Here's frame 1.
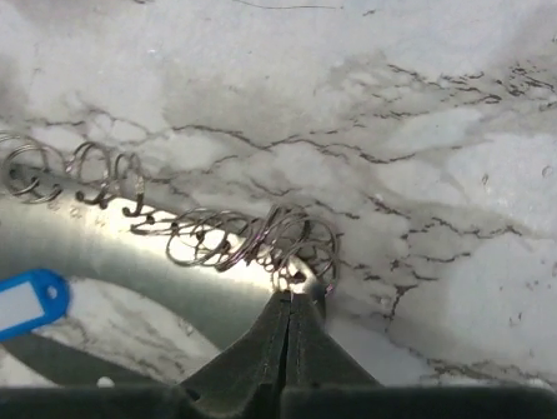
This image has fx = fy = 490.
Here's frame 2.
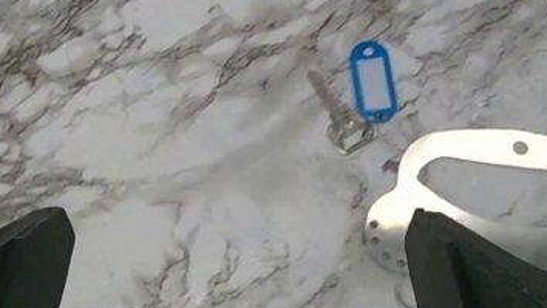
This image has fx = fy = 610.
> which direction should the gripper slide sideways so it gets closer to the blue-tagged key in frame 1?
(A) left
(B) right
(A) left
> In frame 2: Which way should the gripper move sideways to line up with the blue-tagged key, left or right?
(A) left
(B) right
(B) right
